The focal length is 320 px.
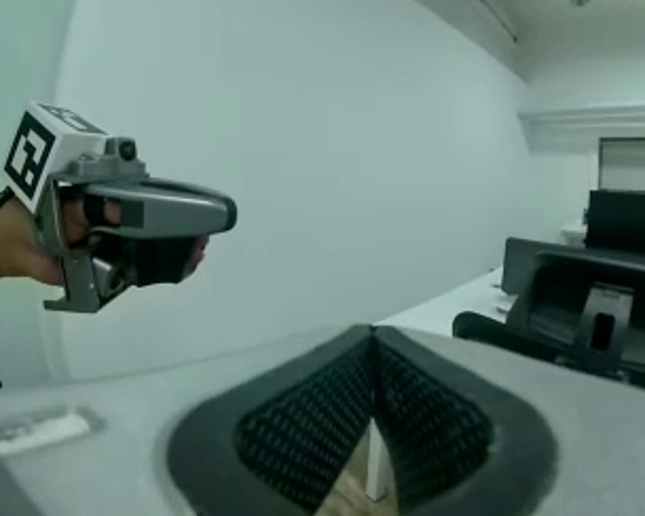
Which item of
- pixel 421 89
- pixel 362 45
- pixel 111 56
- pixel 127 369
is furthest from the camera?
pixel 421 89

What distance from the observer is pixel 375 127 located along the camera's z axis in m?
1.90

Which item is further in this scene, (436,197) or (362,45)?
(436,197)

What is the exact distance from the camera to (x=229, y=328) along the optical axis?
1638 mm

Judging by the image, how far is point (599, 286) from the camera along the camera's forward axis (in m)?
0.38

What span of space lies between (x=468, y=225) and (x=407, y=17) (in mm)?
1920

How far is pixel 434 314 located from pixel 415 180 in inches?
51.94

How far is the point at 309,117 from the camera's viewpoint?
1.62 metres

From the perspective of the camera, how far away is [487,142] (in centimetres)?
279.5

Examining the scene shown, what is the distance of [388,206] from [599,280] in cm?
176.2

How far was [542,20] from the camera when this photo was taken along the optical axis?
2.77m

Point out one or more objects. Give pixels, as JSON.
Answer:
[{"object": "chair", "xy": [616, 314]}]

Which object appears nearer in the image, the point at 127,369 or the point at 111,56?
the point at 111,56

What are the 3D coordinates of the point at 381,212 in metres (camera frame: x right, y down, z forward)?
(0.390, -0.293, 2.080)

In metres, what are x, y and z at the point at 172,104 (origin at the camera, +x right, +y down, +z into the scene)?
(-0.674, -0.621, 1.232)

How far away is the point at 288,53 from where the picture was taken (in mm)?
1454

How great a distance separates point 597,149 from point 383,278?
347.5 centimetres

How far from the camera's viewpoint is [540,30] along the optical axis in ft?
9.59
